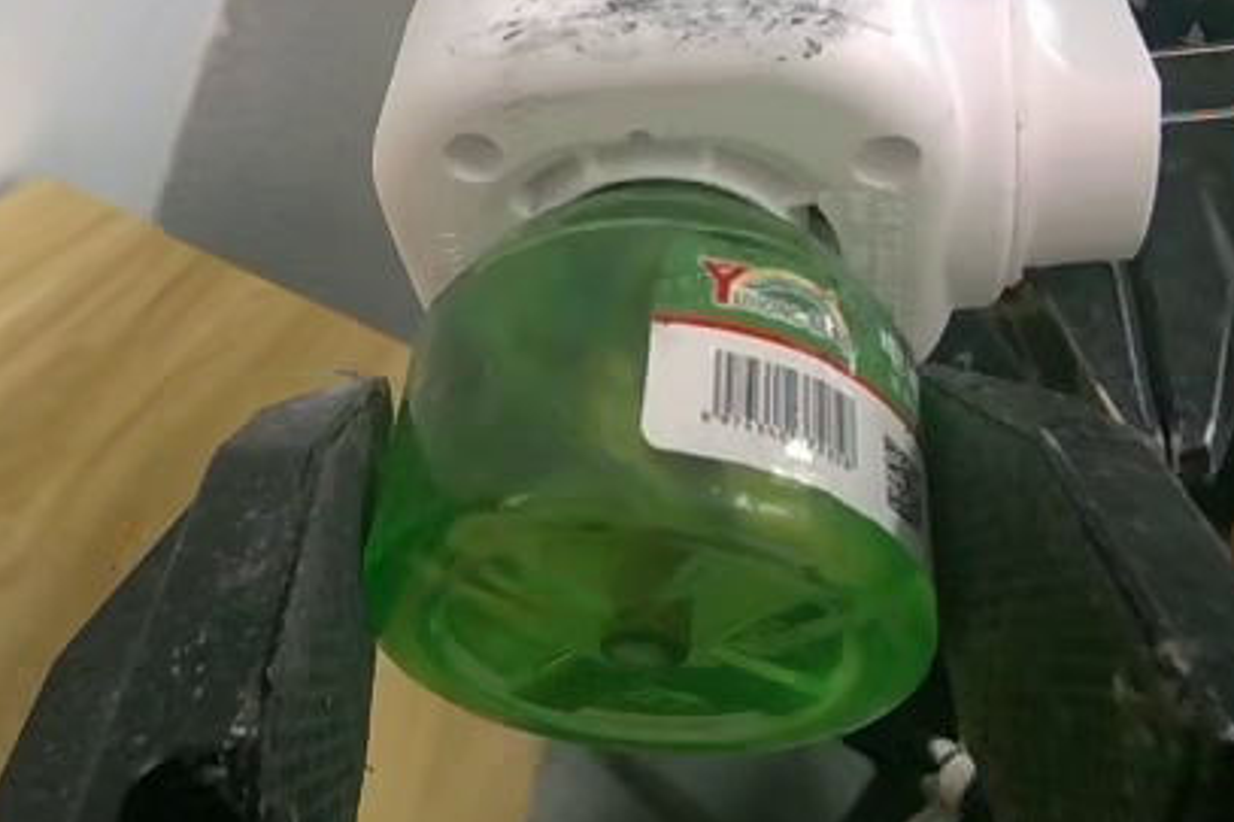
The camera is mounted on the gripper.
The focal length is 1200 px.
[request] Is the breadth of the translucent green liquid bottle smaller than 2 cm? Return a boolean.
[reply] False
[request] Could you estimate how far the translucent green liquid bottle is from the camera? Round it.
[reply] Close to 8 cm.
